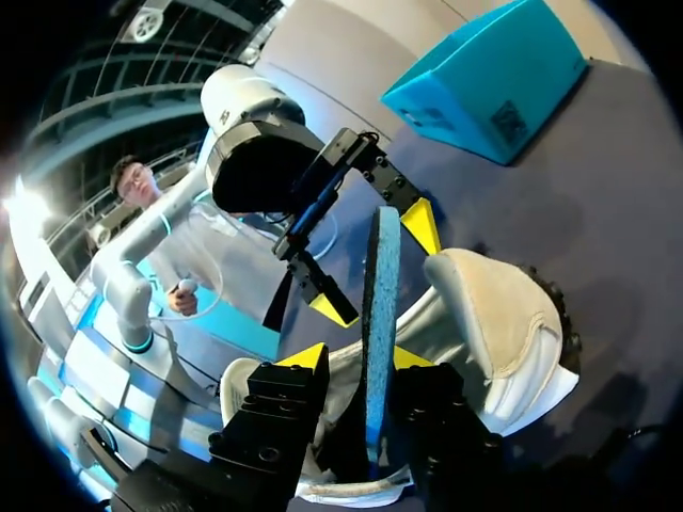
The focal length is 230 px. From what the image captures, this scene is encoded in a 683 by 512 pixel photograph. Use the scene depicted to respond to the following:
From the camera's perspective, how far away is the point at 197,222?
0.685 m

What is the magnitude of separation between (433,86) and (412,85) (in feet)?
0.183

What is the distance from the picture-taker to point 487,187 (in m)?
0.227

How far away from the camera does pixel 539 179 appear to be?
16.2 cm

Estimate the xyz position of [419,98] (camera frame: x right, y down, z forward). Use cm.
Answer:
(8.8, -22.8, 24.3)

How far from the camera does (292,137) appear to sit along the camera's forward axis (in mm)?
141

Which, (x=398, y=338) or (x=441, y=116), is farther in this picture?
(x=441, y=116)

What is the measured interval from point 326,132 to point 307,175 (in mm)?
1754

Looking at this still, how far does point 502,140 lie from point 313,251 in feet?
2.196

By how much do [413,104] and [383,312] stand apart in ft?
1.178

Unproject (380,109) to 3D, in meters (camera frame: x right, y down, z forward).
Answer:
(0.178, -1.141, 1.389)

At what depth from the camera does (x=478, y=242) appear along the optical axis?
20.7 cm

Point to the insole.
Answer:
(378,320)

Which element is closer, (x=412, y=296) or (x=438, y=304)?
(x=438, y=304)

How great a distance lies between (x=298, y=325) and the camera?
52.5cm

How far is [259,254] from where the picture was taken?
0.812 m

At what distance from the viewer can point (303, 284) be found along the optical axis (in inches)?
7.66

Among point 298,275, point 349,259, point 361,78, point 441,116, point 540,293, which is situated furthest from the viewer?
point 361,78
